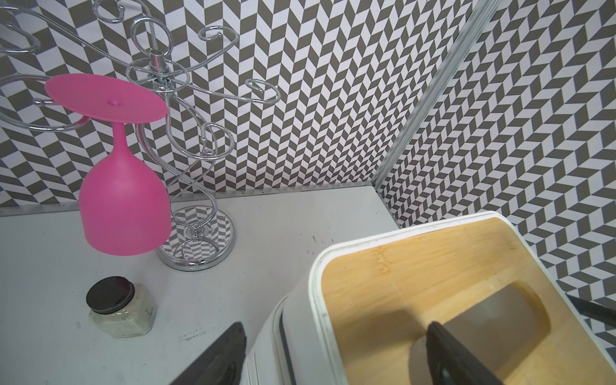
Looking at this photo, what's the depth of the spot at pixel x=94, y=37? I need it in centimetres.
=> 30cm
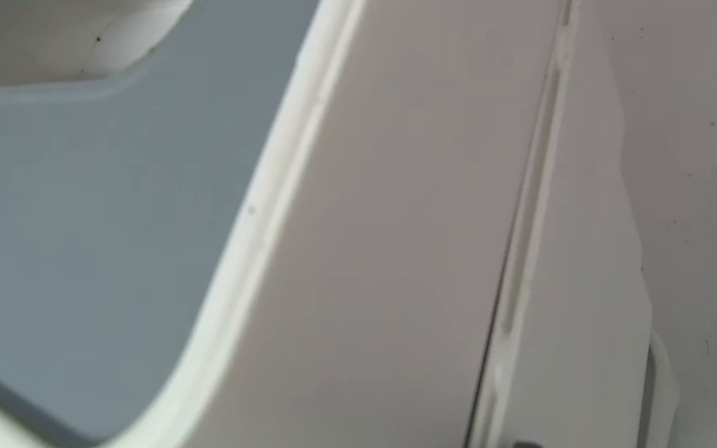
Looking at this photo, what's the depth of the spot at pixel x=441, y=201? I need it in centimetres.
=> 9cm
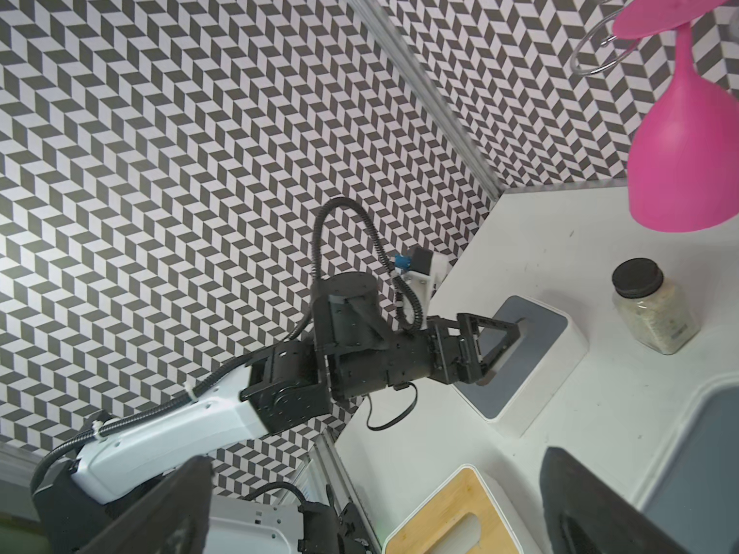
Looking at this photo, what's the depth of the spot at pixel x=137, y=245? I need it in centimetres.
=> 56cm
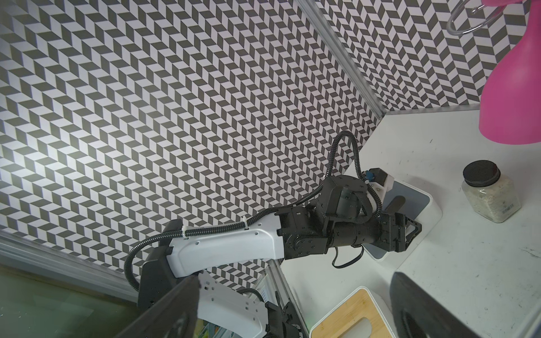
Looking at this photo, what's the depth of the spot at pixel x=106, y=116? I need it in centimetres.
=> 51cm
